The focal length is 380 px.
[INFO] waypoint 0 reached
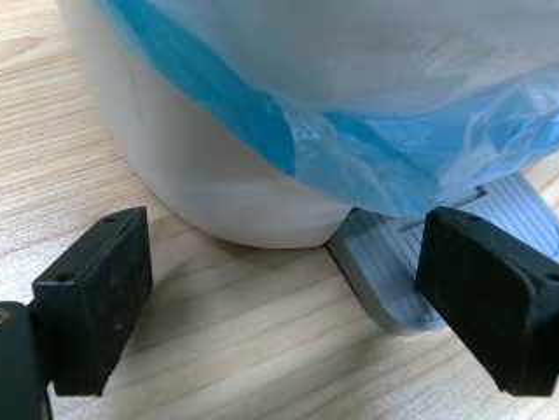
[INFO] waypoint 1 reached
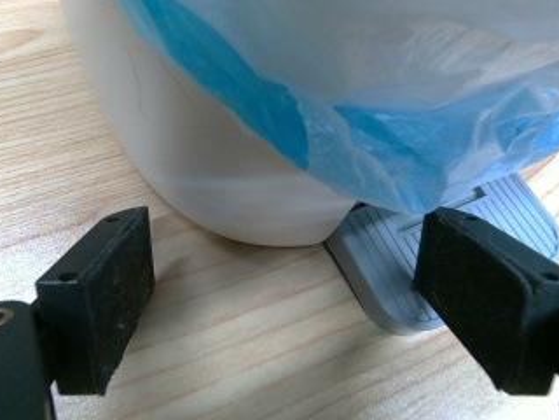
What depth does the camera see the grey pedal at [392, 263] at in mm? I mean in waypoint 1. approximately 110 mm
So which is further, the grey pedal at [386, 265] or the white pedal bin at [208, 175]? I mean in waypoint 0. the grey pedal
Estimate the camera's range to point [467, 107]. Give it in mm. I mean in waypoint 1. approximately 63 mm
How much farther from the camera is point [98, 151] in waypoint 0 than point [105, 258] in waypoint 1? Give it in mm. 59 mm
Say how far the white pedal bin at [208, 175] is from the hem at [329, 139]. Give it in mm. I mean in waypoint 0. approximately 37 mm
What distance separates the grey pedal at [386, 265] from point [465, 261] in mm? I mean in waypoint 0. approximately 33 mm
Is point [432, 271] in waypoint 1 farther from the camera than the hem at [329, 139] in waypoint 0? yes
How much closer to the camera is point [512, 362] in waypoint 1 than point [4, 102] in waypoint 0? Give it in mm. 60 mm
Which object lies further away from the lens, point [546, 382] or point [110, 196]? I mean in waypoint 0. point [110, 196]
